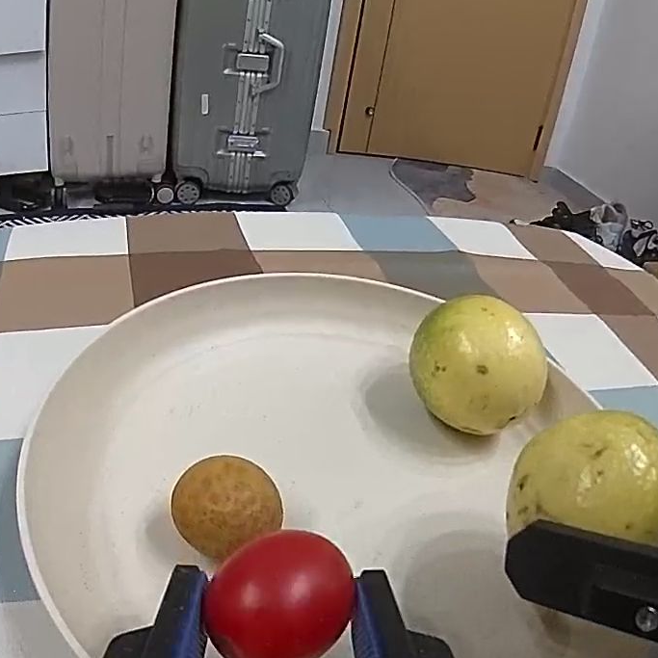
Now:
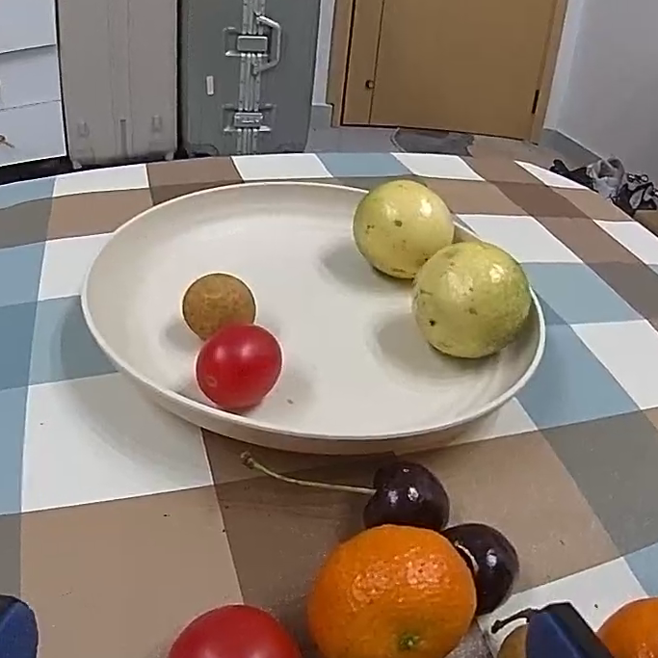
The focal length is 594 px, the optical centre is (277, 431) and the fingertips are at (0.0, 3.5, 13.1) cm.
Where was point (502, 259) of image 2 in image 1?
[642, 442]
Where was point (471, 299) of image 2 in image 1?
[609, 509]
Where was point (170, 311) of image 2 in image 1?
[152, 494]
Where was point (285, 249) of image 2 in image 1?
[313, 375]
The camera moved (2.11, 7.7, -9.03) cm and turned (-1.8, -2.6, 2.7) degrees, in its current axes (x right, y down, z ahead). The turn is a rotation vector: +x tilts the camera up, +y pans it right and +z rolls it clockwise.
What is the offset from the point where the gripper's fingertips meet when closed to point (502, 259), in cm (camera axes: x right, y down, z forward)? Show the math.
Same point in image 1: (642, 442)
Lens distortion: too large to triangulate
Estimated depth ~ 25.7 cm
Right of the camera ~ 10.6 cm
Down from the camera ~ -8.1 cm
From the fingertips = (right, down, depth) - fingertips = (10.6, -8.1, 25.7) - (0.0, 3.5, 13.1) = (10.6, -11.6, 12.6) cm
Between the fingers? no
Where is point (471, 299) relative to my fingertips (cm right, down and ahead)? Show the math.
Same point in image 1: (609, 509)
Lens distortion: large, but it has little effect on this depth
Without the rotation = (609, 509) rotated by (1.8, 2.6, -2.7) degrees = (647, 475)
Disparity in x = 647 - 471 = 176 px
Pixels from centre = 647 - 277 = 370 px
Depth = (focal length * move right - pixels from centre * move ahead) / disparity = (594 * 2.11 - 370 * (-9.03)) / 176 = (1253.34 - (-3341.1)) / 176 = 4594.44 / 176 = 26.1 cm
Right of the camera ~ 9.0 cm
Down from the camera ~ -6.2 cm
From the fingertips = (right, down, depth) - fingertips = (9.0, -6.2, 26.1) - (0.0, 3.5, 13.1) = (9.0, -9.7, 13.0) cm
Between the fingers? no
